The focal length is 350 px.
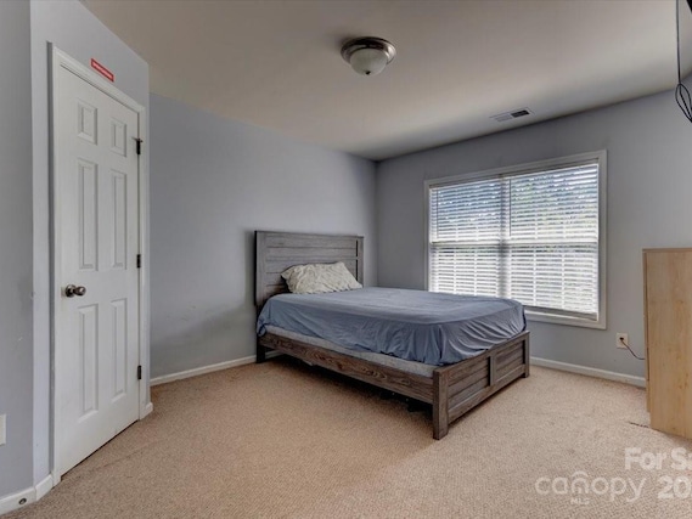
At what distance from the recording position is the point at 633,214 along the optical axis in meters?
2.89

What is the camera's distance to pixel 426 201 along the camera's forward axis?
14.4 feet

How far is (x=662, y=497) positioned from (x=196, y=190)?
147 inches

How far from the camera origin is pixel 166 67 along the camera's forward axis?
101 inches

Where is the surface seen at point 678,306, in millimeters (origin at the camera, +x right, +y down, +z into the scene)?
(2024, 290, 2057)

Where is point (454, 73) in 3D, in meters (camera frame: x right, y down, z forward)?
(0.79, -1.35, 2.53)

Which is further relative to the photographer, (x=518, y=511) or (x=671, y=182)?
(x=671, y=182)

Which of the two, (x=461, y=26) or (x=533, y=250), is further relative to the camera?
(x=533, y=250)

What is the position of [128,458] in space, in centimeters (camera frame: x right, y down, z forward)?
(-117, 108, 195)

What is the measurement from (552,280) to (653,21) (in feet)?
7.06

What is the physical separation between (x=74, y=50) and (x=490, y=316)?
297cm

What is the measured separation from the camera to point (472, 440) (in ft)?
6.75

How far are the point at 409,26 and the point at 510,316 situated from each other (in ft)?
7.28

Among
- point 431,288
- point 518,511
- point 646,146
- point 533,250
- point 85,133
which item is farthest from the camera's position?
point 431,288

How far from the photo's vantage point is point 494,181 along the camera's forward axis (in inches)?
149

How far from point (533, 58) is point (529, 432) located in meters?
2.43

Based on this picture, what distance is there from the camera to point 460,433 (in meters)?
2.15

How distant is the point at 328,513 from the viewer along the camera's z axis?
1.50 metres

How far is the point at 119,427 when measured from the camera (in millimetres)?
2210

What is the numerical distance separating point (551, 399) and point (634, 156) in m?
2.14

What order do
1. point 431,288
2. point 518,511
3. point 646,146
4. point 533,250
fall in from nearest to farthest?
point 518,511 < point 646,146 < point 533,250 < point 431,288

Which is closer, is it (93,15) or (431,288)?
(93,15)

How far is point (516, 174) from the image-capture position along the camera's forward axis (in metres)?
3.59
